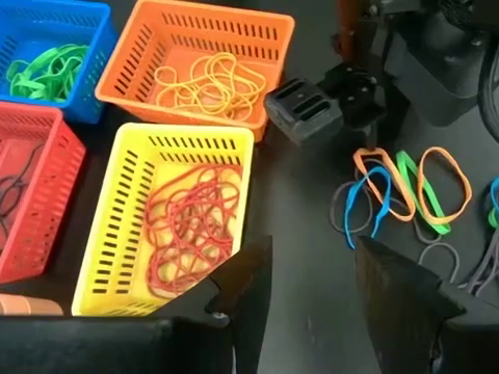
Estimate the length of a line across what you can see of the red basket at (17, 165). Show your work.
Real size: about 14.9 cm
Edge pixels: (17, 104), (17, 278)
Apparent size = 278 - 104 = 174 px
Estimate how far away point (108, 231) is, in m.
0.260
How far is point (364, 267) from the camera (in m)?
0.095
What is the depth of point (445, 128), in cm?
31.0
